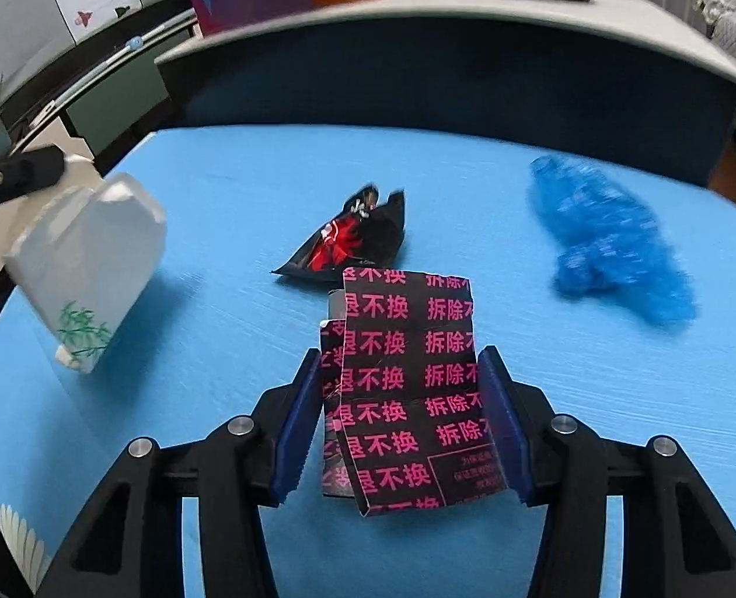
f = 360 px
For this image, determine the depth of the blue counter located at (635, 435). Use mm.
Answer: about 111 mm
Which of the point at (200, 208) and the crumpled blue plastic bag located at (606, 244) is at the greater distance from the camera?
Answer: the point at (200, 208)
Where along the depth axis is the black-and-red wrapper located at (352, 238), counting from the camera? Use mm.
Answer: about 173 mm
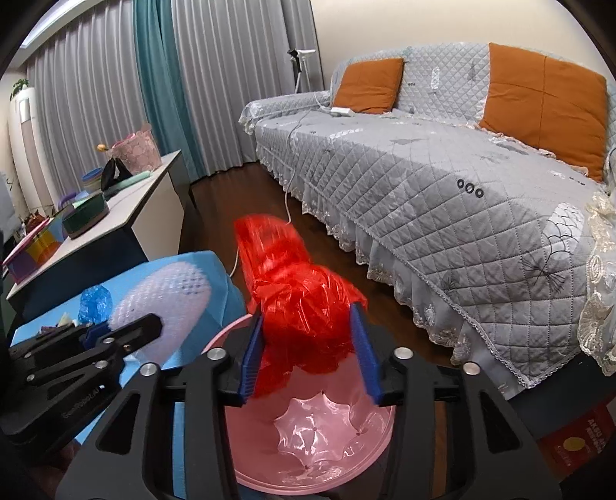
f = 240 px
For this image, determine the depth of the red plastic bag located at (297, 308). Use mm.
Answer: about 110 mm
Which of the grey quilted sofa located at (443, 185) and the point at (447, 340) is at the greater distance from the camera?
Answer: the point at (447, 340)
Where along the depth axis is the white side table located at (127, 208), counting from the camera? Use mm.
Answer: about 421 mm
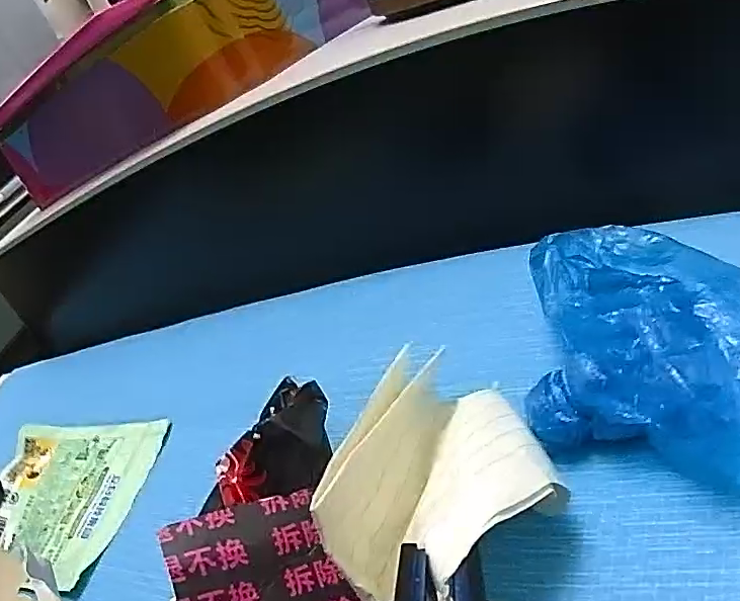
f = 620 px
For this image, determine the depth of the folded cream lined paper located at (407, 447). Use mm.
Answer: about 153 mm
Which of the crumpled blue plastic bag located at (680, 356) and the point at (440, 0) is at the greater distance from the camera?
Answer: the point at (440, 0)
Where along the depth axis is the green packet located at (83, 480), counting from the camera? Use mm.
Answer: about 276 mm
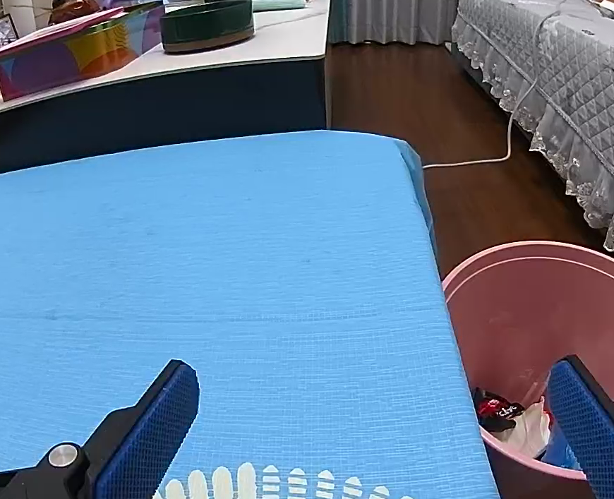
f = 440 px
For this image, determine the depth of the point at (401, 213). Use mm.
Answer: about 382 mm
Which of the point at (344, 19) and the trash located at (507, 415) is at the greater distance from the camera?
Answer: the point at (344, 19)
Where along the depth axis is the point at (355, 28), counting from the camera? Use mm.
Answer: about 2103 mm
